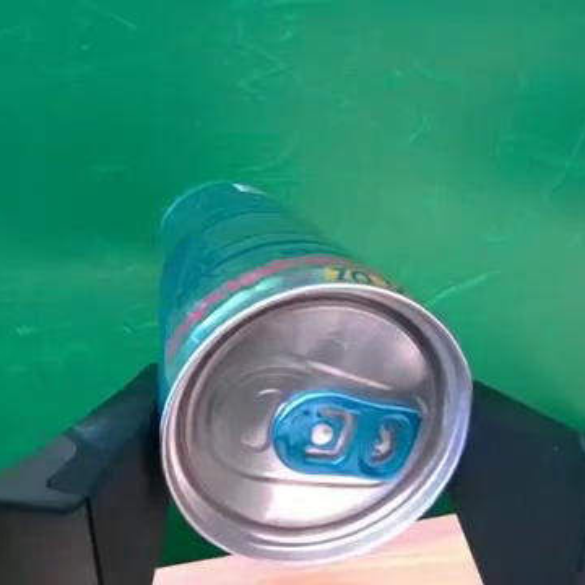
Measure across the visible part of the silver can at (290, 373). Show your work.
True span ≈ 4.9 cm
Opposite edges: (163, 373), (468, 373)
Apparent span = 468 - 163 = 305 px
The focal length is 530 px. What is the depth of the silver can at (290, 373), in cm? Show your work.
Depth = focal length * true span / apparent span = 530 * 4.9 / 305 = 8.5 cm
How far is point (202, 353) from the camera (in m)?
0.08
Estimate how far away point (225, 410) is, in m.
0.08
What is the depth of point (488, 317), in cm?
25.3
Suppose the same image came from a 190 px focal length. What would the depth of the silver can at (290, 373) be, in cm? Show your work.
Depth = focal length * true span / apparent span = 190 * 4.9 / 305 = 3.1 cm
